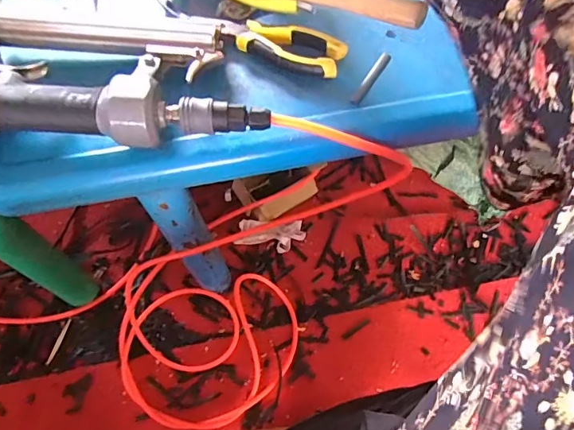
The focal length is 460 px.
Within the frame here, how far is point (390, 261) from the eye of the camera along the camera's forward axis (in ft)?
3.048

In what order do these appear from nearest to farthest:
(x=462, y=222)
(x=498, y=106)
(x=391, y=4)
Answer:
(x=498, y=106) < (x=391, y=4) < (x=462, y=222)

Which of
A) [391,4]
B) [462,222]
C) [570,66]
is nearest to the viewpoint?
[570,66]

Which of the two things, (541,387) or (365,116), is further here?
(365,116)

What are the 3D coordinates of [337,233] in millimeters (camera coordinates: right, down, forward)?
(105, 44, 945)

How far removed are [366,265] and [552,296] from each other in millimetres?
710

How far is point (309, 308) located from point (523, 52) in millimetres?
648

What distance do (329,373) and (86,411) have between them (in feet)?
1.381

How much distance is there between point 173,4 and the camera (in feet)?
1.683

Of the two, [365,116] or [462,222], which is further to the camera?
[462,222]

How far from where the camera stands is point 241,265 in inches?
36.29

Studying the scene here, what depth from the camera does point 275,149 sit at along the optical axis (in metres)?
0.425

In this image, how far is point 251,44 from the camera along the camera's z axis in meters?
0.470

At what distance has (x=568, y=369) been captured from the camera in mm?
167

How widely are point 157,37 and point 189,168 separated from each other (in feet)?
0.403

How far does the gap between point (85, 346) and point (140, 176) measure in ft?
1.828

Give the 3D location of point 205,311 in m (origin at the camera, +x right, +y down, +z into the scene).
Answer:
(-0.150, 0.187, 0.868)

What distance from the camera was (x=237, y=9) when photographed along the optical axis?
1.649 ft

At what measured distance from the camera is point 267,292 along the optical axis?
87.1 centimetres

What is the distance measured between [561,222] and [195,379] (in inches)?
27.25

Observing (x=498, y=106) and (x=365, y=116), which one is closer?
(x=498, y=106)

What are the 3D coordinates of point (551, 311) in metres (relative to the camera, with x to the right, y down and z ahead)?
(0.121, 0.045, 0.199)

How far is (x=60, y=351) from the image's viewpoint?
0.833 metres
